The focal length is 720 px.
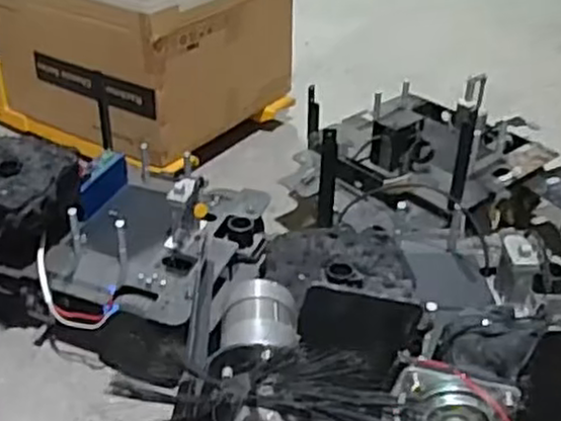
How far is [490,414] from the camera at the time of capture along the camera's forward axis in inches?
23.22

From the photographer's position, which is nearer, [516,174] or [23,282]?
[23,282]

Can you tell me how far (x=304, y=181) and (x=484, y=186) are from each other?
14.47 inches

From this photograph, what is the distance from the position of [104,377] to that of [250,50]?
918 millimetres

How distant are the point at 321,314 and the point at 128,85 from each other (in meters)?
1.17

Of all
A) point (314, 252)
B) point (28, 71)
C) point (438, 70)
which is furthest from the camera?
point (438, 70)

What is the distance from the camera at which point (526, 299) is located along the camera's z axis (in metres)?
1.18

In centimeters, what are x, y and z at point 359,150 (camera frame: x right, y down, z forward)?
(17.0, -13.2, 159.3)

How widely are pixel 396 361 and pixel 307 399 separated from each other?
14.8cm

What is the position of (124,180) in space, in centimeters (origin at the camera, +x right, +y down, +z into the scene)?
(-33.1, -6.3, 150.3)

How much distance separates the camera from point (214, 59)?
171.4 cm

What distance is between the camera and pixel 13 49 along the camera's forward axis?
6.232 ft

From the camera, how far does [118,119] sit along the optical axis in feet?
5.58

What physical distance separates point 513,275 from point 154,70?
2.839 ft

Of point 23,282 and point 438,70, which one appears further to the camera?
point 438,70

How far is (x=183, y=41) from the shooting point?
160.7 centimetres

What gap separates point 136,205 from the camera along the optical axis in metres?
1.43

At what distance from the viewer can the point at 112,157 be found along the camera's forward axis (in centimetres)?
147.6

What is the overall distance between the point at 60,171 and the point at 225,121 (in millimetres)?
641

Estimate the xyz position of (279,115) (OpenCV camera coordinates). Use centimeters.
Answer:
(-0.3, -26.8, 203.7)

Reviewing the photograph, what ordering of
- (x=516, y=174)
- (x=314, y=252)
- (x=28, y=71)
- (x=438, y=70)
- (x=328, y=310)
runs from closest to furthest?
(x=328, y=310) → (x=314, y=252) → (x=516, y=174) → (x=28, y=71) → (x=438, y=70)

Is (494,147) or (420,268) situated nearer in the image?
(420,268)

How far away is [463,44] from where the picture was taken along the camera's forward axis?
266.2 centimetres
